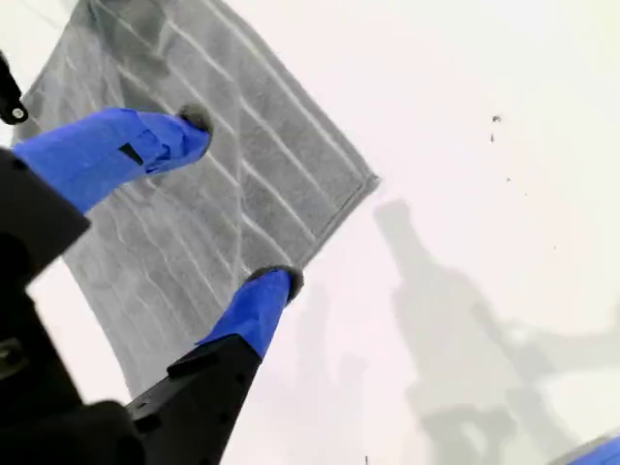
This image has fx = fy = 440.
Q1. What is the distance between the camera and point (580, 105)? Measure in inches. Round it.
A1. 7 inches.

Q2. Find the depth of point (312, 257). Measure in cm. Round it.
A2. 27 centimetres.

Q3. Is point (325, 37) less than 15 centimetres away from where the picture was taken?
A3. No.

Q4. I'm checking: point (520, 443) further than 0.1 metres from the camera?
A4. Yes.

